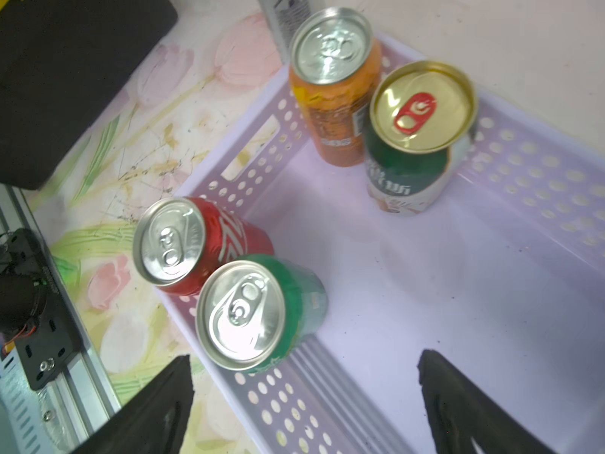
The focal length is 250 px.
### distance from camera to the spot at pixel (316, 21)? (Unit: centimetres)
16.9 centimetres

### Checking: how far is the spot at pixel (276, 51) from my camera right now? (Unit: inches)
12.6 inches

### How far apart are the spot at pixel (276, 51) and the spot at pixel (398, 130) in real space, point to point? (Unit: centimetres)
25.3 centimetres

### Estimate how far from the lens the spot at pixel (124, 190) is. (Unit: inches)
13.3 inches

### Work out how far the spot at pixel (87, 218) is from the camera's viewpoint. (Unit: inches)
13.6 inches

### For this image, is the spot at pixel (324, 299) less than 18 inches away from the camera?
yes

